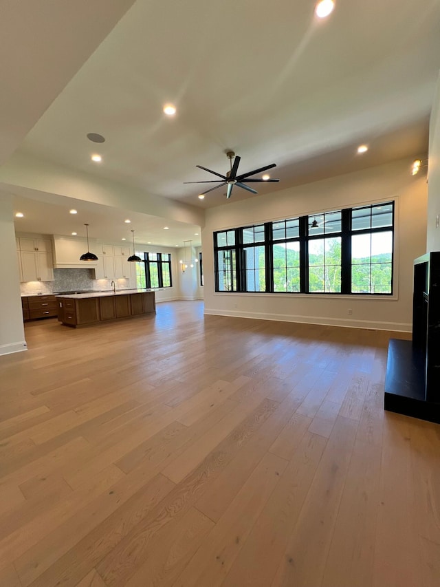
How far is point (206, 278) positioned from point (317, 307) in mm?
3502

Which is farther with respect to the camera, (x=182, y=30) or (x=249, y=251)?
(x=249, y=251)

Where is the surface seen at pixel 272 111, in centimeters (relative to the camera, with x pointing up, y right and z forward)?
(232, 67, 310)

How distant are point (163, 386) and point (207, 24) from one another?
11.4 ft

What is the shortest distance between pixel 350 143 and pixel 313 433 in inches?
171

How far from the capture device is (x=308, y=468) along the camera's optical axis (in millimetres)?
1610

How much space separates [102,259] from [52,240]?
176 cm

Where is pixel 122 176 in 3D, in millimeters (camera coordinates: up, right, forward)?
(2341, -1962, 4875)

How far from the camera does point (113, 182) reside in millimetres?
5109

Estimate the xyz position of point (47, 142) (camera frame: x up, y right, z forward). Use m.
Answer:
(2.23, -2.55, 3.60)

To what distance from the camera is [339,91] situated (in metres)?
2.82

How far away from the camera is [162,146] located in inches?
151

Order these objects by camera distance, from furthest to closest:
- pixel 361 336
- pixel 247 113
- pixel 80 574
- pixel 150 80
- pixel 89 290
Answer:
1. pixel 89 290
2. pixel 361 336
3. pixel 247 113
4. pixel 150 80
5. pixel 80 574

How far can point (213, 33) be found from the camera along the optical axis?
6.89 ft

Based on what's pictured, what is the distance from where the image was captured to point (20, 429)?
2119mm

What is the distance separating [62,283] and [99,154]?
664 cm

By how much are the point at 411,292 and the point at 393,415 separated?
11.6 feet

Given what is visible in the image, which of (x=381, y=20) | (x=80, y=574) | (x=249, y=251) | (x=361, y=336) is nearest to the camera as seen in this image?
(x=80, y=574)

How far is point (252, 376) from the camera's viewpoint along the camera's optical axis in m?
3.03

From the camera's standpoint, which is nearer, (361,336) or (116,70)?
(116,70)

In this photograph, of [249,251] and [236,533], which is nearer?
[236,533]

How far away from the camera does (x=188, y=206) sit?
7.00 metres

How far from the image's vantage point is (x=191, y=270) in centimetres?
1245
